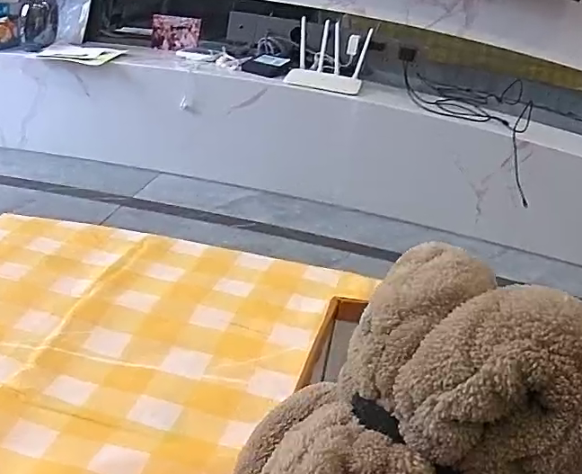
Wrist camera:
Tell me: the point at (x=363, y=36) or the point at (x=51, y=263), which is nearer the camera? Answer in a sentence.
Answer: It looks like the point at (x=51, y=263) is nearer.
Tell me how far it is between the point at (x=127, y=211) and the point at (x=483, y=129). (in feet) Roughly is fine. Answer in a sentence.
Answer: I'd say 3 feet.
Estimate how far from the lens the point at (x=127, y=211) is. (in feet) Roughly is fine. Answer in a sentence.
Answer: It's 5 feet away.
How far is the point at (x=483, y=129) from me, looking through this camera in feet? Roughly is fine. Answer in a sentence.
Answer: The camera is 5 feet from the point at (x=483, y=129).
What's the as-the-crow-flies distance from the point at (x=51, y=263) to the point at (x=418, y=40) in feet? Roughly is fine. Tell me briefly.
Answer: ~5 feet
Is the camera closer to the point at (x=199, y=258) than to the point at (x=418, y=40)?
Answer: Yes
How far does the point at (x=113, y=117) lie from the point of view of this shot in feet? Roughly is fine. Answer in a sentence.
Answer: It's about 6 feet away.
